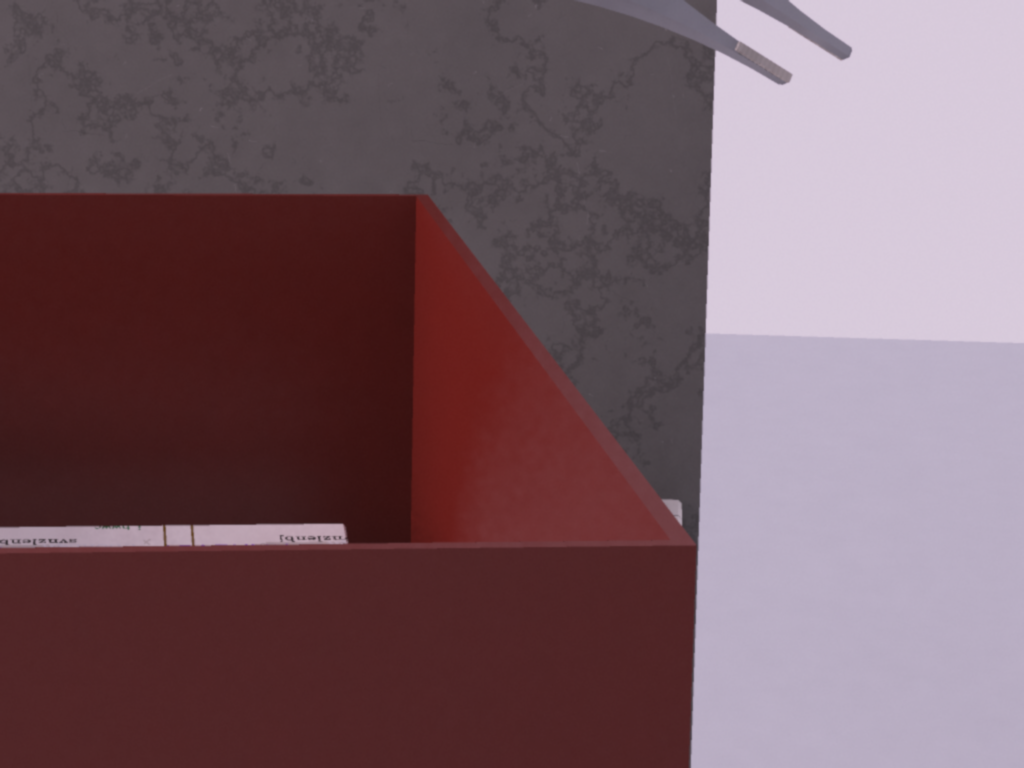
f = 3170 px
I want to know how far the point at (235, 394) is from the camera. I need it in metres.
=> 1.34
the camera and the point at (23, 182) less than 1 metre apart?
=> no
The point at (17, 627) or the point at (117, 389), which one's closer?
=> point at (17, 627)
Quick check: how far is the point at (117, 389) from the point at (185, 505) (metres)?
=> 0.06
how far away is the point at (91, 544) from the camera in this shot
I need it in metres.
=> 1.25
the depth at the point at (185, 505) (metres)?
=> 1.34
